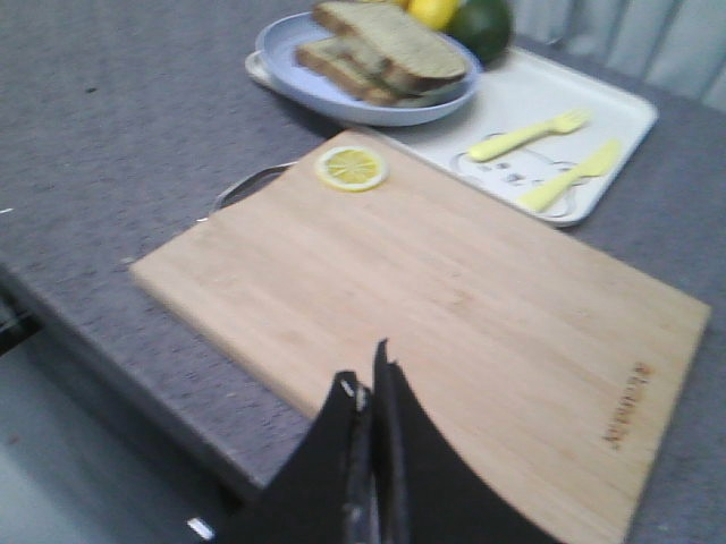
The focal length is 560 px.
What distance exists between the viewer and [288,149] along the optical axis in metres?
0.507

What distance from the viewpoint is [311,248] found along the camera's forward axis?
0.397m

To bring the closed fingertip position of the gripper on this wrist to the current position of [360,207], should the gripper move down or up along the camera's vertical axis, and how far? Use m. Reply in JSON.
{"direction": "up", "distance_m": 0.072}

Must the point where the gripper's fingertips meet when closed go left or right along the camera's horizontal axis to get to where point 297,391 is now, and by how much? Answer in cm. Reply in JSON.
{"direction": "left", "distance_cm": 3.8}

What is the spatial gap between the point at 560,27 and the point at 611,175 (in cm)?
28.5

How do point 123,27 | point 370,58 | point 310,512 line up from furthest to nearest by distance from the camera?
point 123,27
point 370,58
point 310,512

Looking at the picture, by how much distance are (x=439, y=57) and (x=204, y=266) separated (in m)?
0.318

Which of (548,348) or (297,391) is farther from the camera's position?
(548,348)

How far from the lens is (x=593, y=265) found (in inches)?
16.41

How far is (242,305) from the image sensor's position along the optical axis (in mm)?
357

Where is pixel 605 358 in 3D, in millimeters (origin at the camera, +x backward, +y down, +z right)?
(-357, 63, 156)

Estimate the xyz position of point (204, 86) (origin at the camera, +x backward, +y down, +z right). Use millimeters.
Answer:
(-564, -173, -155)

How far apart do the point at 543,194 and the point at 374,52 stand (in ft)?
0.649

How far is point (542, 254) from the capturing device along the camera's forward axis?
420mm

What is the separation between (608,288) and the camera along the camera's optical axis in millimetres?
402

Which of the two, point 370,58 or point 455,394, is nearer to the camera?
point 455,394

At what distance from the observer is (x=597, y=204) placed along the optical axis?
50.2 centimetres

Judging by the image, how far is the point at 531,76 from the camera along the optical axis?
25.54 inches

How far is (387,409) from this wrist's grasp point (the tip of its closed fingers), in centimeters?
2.4

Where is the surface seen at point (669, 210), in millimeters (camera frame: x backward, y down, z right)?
(-510, -44, 281)

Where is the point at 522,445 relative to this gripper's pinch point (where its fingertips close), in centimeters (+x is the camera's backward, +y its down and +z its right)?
(-19.1, 7.0, 8.6)

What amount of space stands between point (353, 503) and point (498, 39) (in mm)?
636

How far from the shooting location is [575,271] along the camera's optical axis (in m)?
0.411

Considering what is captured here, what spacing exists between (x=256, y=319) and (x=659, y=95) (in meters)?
0.568

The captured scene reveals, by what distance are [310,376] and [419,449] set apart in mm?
251

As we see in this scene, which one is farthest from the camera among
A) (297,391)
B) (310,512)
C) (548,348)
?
(548,348)
